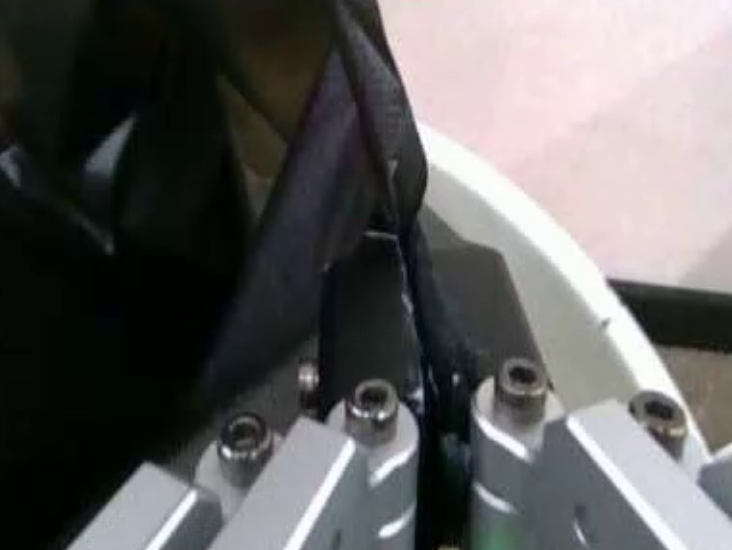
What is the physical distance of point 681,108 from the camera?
434mm

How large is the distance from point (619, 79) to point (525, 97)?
0.203 feet

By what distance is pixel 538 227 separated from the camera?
233 mm

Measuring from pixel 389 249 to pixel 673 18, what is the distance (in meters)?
0.350

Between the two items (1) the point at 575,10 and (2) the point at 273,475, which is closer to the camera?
(2) the point at 273,475

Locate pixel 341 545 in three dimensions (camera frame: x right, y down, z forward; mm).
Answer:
(-3, 25, 79)

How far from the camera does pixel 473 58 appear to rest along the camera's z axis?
1.336ft

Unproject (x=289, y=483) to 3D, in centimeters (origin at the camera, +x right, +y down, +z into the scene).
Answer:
(-0.9, 1.9, 7.5)

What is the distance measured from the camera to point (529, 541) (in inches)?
3.67

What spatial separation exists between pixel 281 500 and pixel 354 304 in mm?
43

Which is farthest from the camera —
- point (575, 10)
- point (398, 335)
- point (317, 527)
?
point (575, 10)

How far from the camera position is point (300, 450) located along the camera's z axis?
0.079m

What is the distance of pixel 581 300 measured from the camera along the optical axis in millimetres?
229

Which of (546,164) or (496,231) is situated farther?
(546,164)

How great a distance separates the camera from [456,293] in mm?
113

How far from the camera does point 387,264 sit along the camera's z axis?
0.399 ft

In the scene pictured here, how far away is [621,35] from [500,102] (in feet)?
0.266

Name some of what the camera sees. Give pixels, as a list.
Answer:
- bag [341,185]
